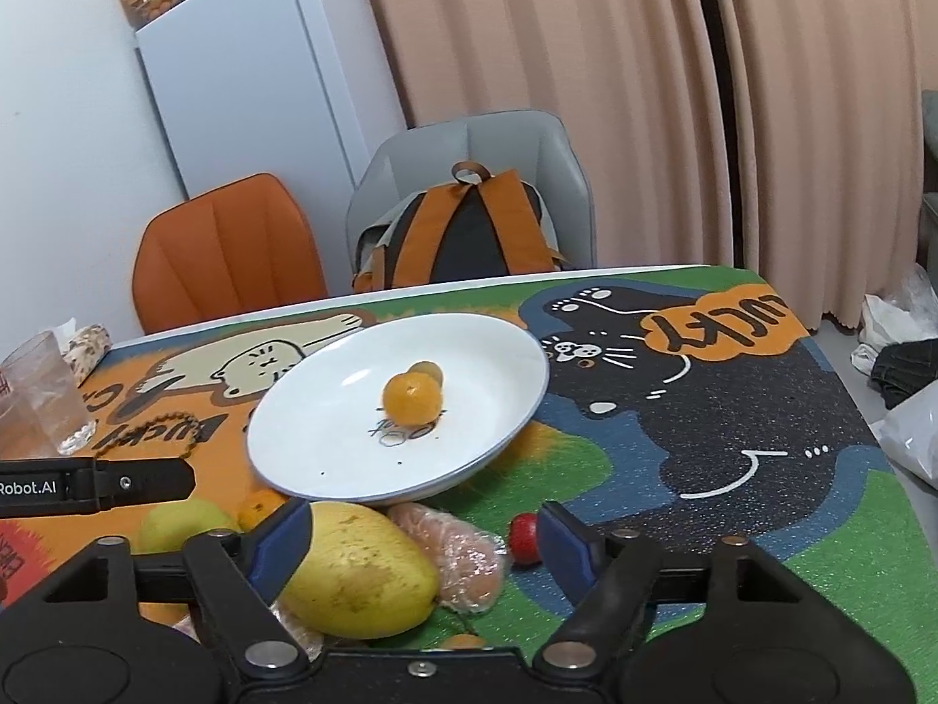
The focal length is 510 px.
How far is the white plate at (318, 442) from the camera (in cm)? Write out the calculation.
Real size ≈ 19.8 cm
Edge pixels: (249, 455), (549, 367)
Apparent size = sqrt((549 - 249)^2 + (455 - 367)^2) = 313 px
Distance from the camera = focal length * real size / apparent size = 510 * 19.8 / 313 = 32.3 cm
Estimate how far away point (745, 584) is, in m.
0.076
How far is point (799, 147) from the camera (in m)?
1.109
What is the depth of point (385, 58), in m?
1.324
